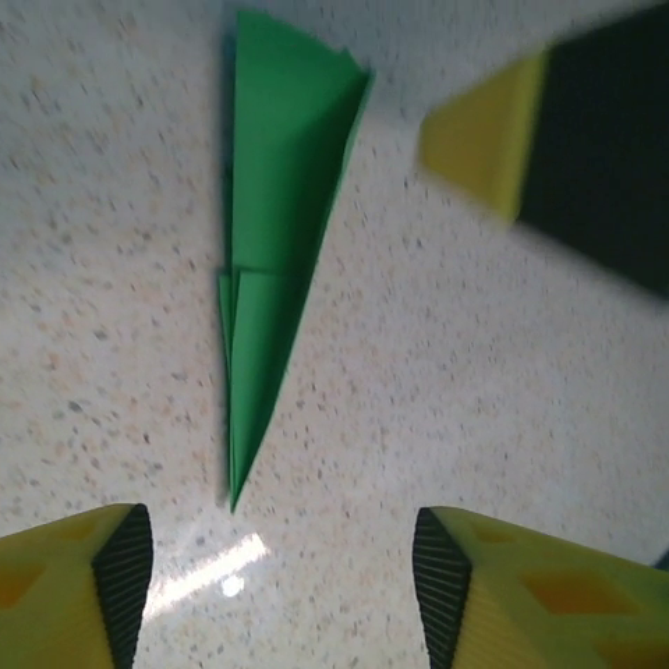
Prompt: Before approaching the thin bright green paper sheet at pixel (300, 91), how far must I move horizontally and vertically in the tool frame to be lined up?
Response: 6 millimetres right, 60 millimetres up.

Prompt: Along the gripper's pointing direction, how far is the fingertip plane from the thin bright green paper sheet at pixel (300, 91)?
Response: 186 millimetres.

